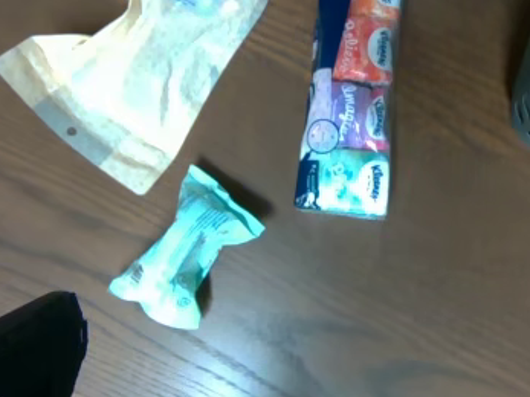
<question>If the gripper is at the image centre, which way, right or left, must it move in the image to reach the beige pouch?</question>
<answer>Left</answer>
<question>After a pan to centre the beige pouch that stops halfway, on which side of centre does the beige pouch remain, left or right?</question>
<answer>Left</answer>
